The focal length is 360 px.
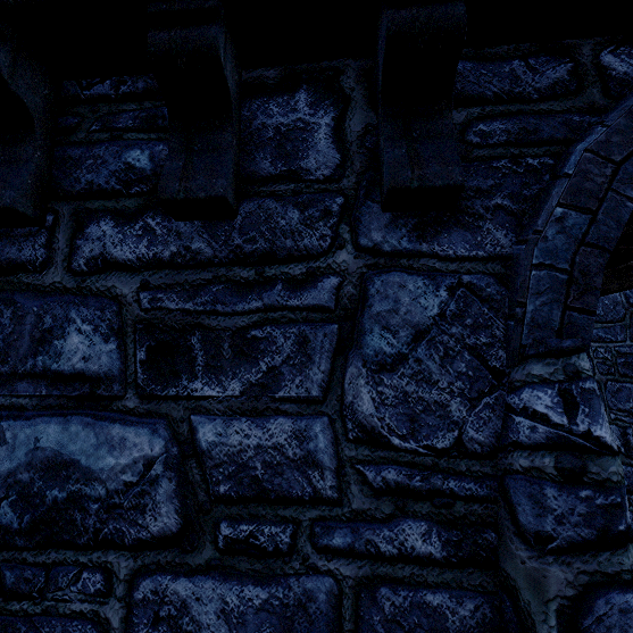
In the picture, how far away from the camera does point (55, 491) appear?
1609 millimetres

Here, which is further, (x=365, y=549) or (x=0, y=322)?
(x=0, y=322)

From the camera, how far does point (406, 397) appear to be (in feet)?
5.21

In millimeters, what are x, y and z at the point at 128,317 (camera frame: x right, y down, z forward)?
(-893, 3, 1691)

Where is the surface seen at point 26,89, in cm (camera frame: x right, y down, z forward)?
(-140, -110, 164)

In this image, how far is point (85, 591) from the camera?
1554 mm

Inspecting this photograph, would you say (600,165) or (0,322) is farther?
(0,322)

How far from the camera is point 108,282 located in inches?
67.6

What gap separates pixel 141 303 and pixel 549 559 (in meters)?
1.88

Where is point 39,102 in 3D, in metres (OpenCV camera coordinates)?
(-1.39, -1.07, 1.72)

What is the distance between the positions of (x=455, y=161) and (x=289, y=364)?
111 cm

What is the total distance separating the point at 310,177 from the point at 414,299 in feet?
2.49

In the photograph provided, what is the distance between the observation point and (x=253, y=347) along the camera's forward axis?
1645mm

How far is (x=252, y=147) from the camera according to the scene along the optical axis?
1.77m

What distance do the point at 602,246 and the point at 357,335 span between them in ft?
3.50

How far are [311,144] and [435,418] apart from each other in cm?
139

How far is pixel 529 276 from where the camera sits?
1557 millimetres

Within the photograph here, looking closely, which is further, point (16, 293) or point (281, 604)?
point (16, 293)

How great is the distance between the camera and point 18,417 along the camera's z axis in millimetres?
1658

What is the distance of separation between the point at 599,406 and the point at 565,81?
4.87 ft

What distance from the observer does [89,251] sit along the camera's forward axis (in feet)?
5.72
